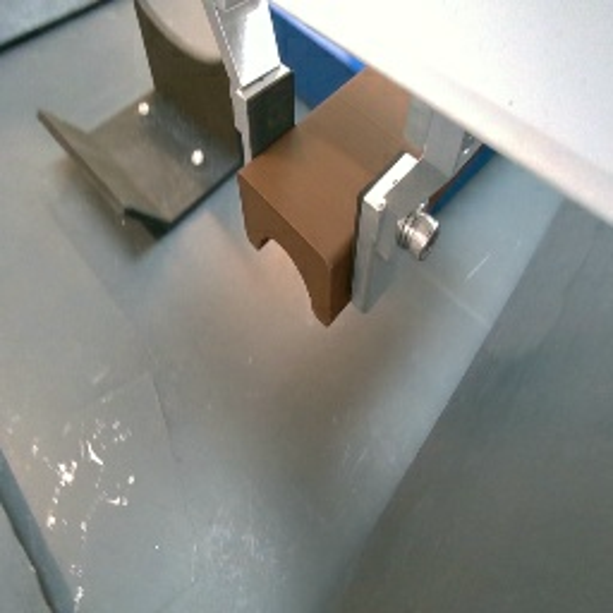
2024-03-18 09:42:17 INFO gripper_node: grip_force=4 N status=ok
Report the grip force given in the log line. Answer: 4 N
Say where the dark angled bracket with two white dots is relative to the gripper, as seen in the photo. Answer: It is to the left of the gripper, on the grey surface.
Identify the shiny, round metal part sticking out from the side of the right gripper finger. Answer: It looks like a metal bolt or screw.
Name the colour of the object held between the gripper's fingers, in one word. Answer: Brown
Depth to the spot at pixel (x=324, y=61), please. Roughly is fine. Answer: 311 millimeters.
